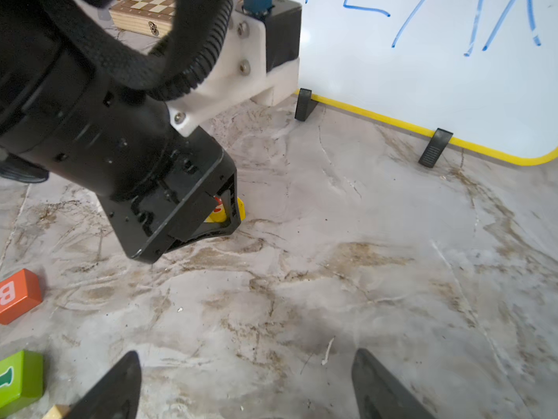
Measured sideways from the fingers, the position of the green block @ column 11, row 385 is 0.153 meters to the left.
In the pointing direction, the distance still to close between the jaws and the green block @ column 11, row 385 is 0.042 meters.
